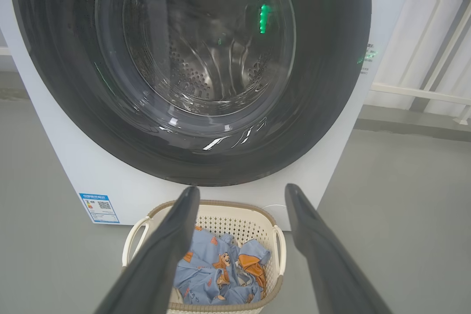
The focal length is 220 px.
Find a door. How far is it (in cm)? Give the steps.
Location: (318, 109)
Edge pixels: (51, 93), (351, 93)
Size in the image = 351 - 51 = 300 px
Actual size ≈ 44.9 cm
Distance from the camera = focal length * actual size / size in the image = 220 * 44.9 / 300 = 32.9 cm
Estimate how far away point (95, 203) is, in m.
0.50
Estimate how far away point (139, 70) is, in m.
0.37
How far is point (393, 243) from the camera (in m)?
0.62
